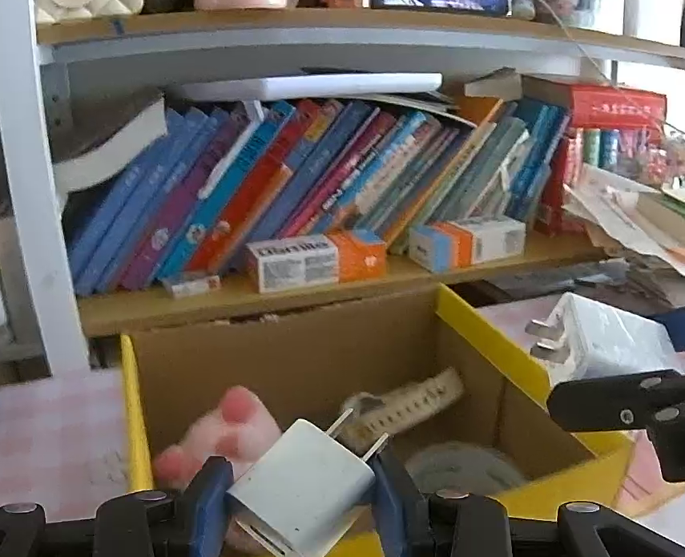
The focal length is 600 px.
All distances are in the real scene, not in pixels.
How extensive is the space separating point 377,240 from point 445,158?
0.137m

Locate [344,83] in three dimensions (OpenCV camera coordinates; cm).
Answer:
(0.4, -17.4, 51.6)

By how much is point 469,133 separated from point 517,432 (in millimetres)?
431

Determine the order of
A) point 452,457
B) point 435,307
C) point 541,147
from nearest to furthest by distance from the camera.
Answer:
1. point 452,457
2. point 435,307
3. point 541,147

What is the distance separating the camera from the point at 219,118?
602mm

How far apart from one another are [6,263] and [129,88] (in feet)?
0.946

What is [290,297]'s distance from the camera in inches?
24.54

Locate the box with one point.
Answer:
(145, 421)

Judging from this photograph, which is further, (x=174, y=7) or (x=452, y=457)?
(x=174, y=7)

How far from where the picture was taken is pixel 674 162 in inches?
31.55

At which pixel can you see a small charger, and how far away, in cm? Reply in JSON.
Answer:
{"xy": [305, 497], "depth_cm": 12.6}

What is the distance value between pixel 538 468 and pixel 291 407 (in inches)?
7.34

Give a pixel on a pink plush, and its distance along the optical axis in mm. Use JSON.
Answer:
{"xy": [225, 425], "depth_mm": 353}

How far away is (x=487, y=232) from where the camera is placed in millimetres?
700

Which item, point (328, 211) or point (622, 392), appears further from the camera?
point (328, 211)

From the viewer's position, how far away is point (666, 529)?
1.158ft

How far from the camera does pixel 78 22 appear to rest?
45.3 centimetres

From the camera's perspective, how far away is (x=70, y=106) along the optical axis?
707mm

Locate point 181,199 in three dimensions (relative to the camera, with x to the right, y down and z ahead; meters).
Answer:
(-0.169, -0.085, 0.615)

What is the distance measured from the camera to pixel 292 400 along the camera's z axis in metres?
0.434
